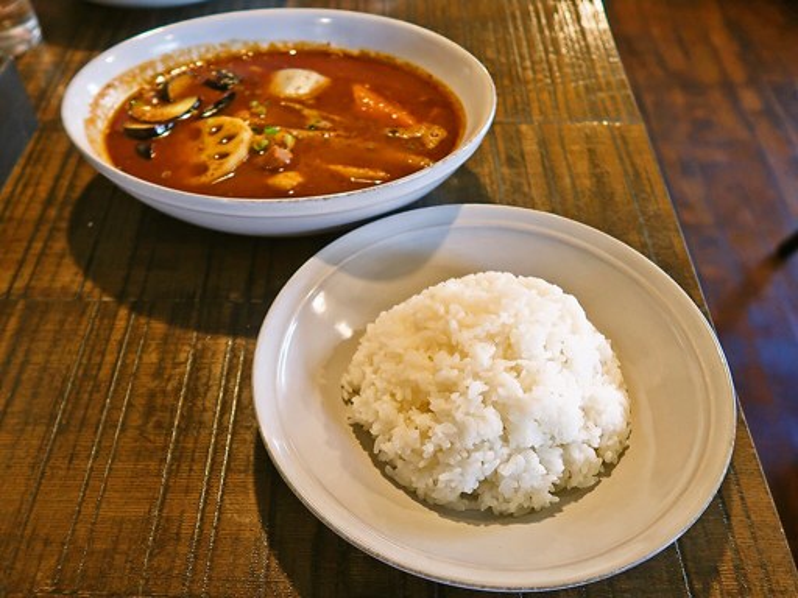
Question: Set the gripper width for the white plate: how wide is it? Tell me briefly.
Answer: 233 mm or so.

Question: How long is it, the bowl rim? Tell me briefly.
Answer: Maybe 237 mm.

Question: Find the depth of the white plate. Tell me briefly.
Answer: I'd estimate 481 mm.

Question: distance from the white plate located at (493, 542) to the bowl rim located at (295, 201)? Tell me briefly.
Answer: I'd say 203 mm.

